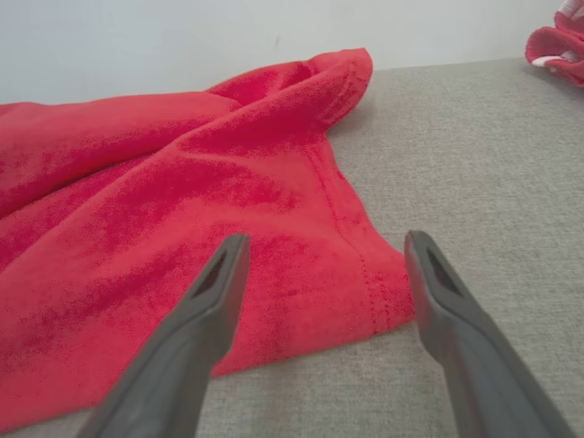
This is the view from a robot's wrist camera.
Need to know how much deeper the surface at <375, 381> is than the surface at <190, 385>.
Around 0.057 m
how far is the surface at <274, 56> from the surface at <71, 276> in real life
Around 0.447 m
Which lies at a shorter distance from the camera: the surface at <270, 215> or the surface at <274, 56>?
The surface at <270, 215>
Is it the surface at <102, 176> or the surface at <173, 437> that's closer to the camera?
The surface at <173, 437>
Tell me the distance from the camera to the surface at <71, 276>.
Around 0.172 m
